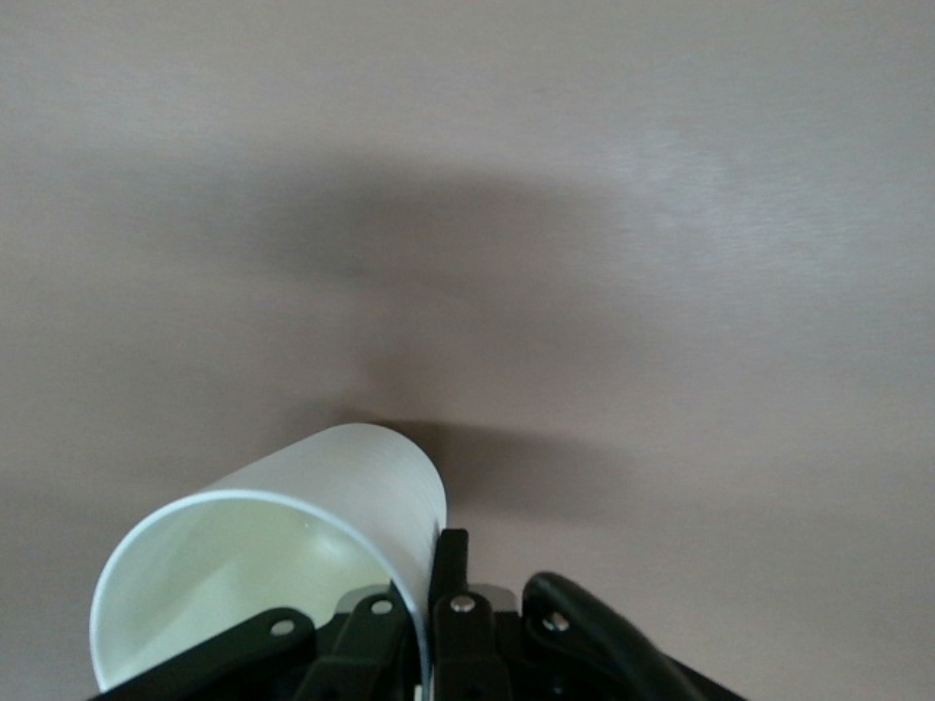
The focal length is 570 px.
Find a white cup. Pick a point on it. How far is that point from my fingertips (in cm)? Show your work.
Where the fingertips would meet: at (433, 558), depth ≈ 16.4 cm
White cup: at (336, 514), depth ≈ 11.4 cm
Forward = object depth − fingertip depth = 11.4 − 16.4 = -5.0 cm
Right of the fingertips ≈ -1.6 cm
Down from the fingertips ≈ -2.7 cm
Distance = √(forward² + right² + down²) = √((-5.0)² + (-1.6)² + (-2.7)²) = 5.9 cm
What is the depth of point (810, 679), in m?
0.198
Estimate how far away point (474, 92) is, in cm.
17.0
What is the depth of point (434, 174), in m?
0.177
